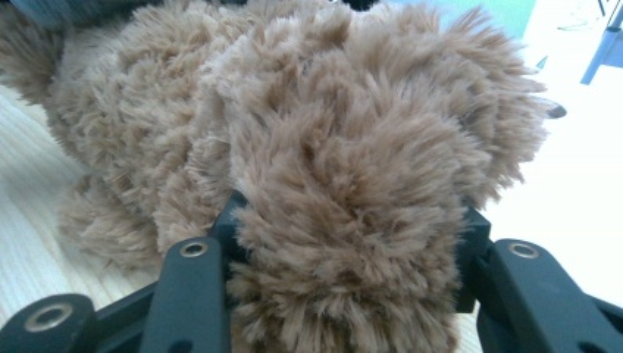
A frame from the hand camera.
If you measured from the camera, would the surface at <548, 205> or the surface at <291, 237> be closer? the surface at <291, 237>
Which is closer: the surface at <282, 262>, the surface at <53, 234>? the surface at <282, 262>
Camera distance of the surface at <301, 308> (centimetres)? 7.0 centimetres
